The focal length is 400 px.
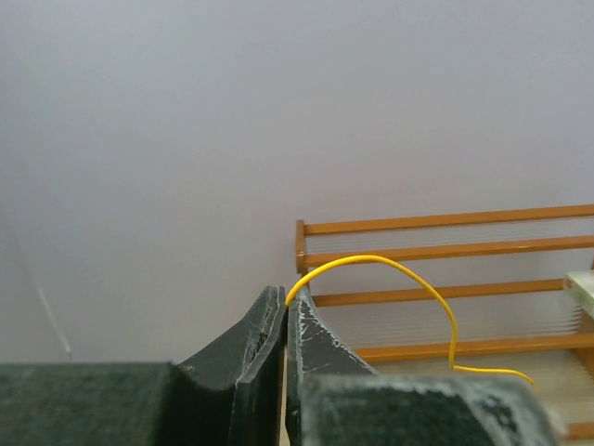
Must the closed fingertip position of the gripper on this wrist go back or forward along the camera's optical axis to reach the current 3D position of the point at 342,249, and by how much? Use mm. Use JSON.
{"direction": "forward", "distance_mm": 457}

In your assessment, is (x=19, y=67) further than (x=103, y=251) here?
No

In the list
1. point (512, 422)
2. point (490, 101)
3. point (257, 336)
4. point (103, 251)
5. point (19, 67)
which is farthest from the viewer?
point (103, 251)

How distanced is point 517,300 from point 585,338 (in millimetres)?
129

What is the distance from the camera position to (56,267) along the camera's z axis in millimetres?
670

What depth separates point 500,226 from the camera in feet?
1.927

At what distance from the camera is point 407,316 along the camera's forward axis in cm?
69.0

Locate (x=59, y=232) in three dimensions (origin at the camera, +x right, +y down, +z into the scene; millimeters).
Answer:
(-377, 16, 642)

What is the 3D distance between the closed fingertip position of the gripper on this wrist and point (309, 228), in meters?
0.457

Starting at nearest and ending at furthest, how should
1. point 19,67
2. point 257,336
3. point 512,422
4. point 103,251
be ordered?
point 512,422
point 257,336
point 19,67
point 103,251

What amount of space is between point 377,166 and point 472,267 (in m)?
0.264

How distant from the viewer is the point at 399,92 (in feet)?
1.868

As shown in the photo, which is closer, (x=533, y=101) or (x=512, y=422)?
(x=512, y=422)

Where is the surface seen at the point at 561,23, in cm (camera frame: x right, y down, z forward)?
(36.8, -27.7, 54.1)

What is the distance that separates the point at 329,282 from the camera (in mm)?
699

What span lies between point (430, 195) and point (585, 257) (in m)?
0.327

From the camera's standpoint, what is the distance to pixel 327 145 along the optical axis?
0.599 meters

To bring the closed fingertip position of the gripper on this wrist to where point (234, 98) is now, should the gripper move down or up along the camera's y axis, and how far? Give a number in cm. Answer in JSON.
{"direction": "up", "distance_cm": 20.0}

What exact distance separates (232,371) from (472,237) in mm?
588

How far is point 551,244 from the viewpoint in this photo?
505mm

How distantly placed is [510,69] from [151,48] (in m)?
0.499

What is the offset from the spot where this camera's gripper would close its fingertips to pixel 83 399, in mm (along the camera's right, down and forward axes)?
(-14, -13, -116)

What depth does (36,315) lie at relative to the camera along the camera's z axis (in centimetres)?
67.3

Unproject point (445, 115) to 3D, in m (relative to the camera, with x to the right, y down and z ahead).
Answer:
(0.222, -0.160, 0.590)

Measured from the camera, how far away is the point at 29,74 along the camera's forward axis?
533 mm

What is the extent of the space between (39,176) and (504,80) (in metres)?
0.698
